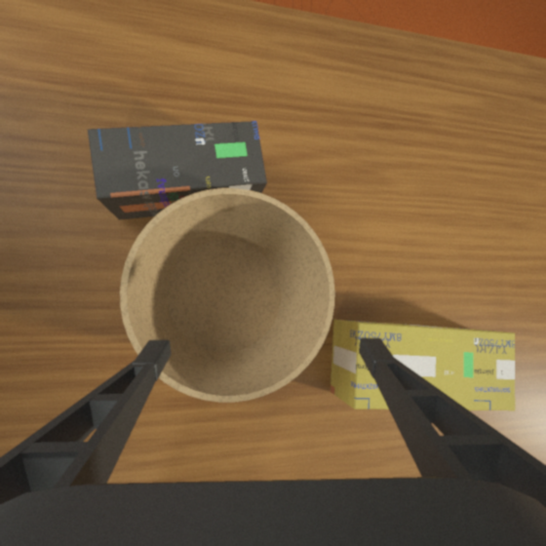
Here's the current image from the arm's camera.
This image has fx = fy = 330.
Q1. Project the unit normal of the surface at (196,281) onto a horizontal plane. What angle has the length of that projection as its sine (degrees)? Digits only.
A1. 0

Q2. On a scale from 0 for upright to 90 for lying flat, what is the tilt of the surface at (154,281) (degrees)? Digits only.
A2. 13

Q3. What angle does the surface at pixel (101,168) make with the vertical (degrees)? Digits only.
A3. 90

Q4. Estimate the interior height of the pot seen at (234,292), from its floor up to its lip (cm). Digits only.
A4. 7.2

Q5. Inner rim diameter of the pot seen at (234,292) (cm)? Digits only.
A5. 11.1

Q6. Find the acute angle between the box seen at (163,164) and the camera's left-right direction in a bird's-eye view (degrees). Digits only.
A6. 10

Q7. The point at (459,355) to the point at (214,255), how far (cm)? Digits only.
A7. 19.6

